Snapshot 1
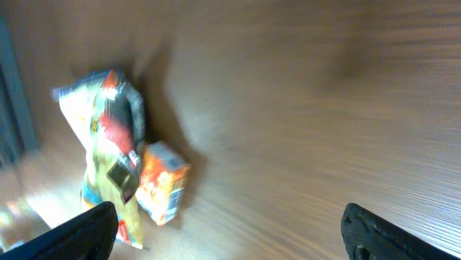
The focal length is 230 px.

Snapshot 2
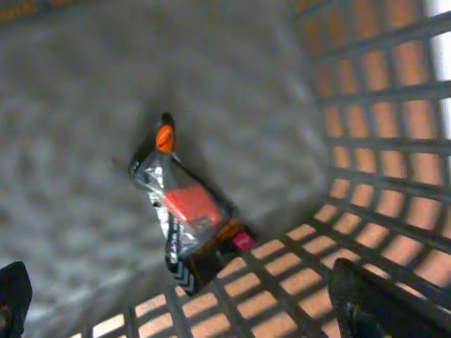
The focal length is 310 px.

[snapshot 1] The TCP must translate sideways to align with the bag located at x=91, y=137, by 0.157 meters left.
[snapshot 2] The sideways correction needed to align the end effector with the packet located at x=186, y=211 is 0.003 meters right.
